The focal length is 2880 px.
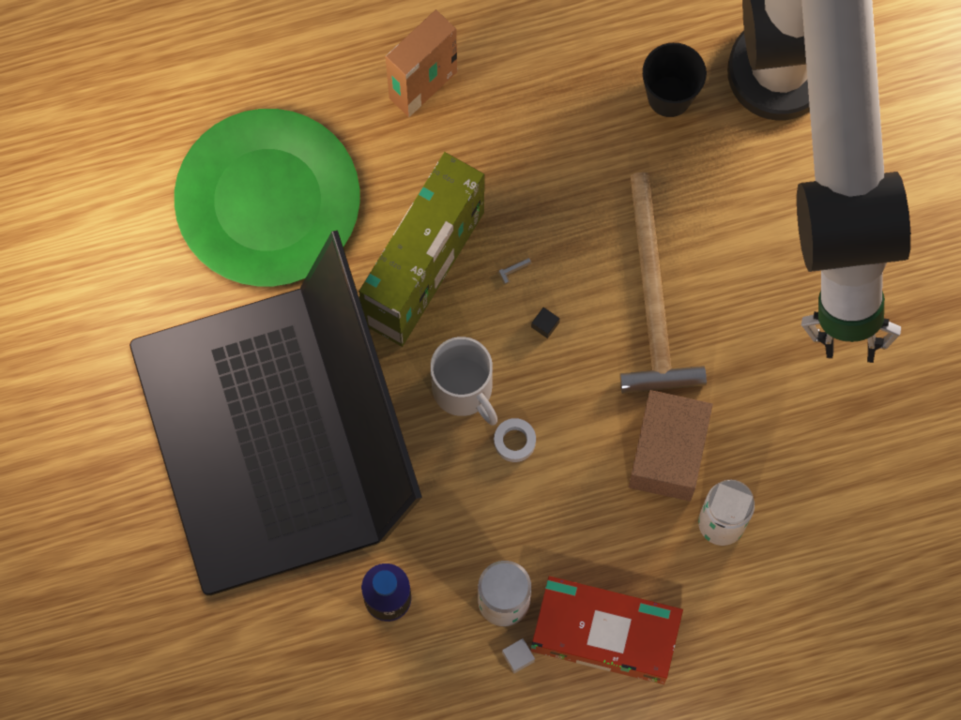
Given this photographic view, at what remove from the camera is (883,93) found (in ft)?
12.634

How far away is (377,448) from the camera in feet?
11.811

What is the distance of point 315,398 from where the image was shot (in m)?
3.738

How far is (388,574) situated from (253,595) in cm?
21.6

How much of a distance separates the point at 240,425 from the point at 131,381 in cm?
15.8

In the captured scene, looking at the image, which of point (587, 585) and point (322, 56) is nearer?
point (587, 585)

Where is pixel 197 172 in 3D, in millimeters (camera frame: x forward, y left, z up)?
(3810, 375, 248)

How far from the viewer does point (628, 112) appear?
12.611 feet

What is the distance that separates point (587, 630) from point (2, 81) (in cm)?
108.1

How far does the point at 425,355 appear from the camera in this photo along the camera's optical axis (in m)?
3.764

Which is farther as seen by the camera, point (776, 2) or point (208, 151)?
point (208, 151)

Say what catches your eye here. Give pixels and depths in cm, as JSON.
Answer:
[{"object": "box", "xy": [423, 248], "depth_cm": 361.8}, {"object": "hex key", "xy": [512, 269], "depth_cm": 378.4}]

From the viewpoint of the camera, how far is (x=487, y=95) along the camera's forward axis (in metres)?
3.850

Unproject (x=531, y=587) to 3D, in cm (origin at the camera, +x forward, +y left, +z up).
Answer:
(369.2, -6.6, -29.2)

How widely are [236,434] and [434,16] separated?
23.56 inches

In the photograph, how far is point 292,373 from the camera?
147.44 inches

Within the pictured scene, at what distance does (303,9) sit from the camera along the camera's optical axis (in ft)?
12.723
